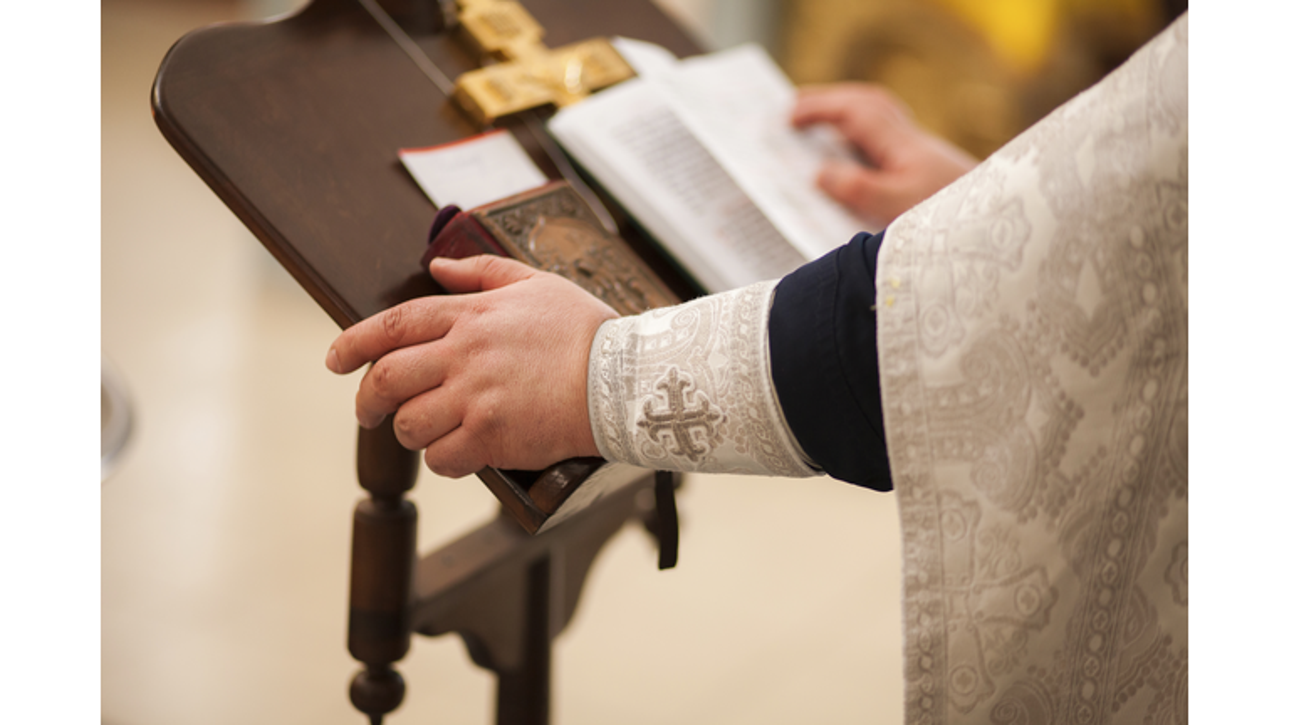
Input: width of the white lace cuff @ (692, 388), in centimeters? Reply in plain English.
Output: Width-wise, the white lace cuff @ (692, 388) comes in at 11.3 centimeters.
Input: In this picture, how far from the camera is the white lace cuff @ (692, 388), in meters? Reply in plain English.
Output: The distance from the camera to the white lace cuff @ (692, 388) is 0.874 meters.
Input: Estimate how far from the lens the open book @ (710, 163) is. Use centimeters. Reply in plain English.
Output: The camera is separated from the open book @ (710, 163) by 113.2 centimeters.
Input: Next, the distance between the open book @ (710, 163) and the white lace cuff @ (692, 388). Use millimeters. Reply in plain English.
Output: A straight line from the open book @ (710, 163) to the white lace cuff @ (692, 388) would be 306 millimeters long.
